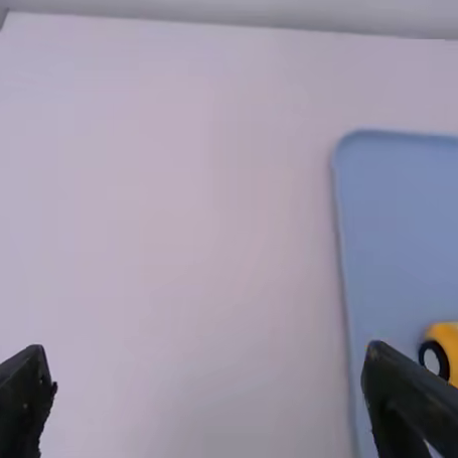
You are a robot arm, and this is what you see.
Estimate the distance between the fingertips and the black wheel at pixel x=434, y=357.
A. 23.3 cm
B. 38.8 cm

A

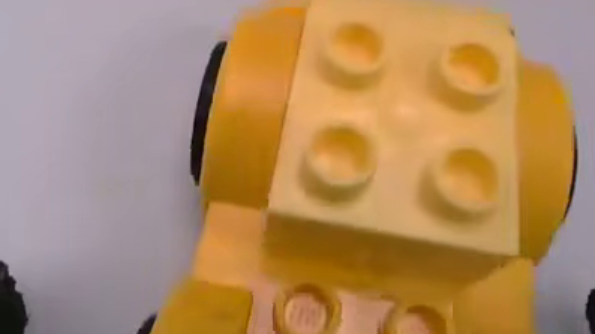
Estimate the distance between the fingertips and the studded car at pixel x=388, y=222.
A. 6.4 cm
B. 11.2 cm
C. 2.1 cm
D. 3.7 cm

D

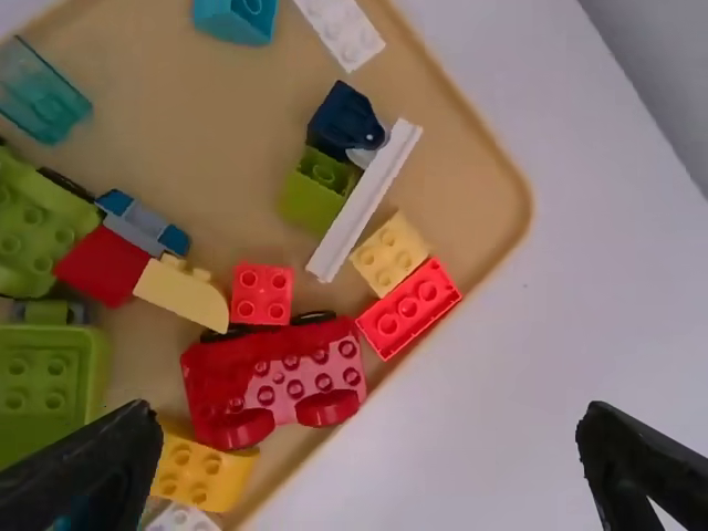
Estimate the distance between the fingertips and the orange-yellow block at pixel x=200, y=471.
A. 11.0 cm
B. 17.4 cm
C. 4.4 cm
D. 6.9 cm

B

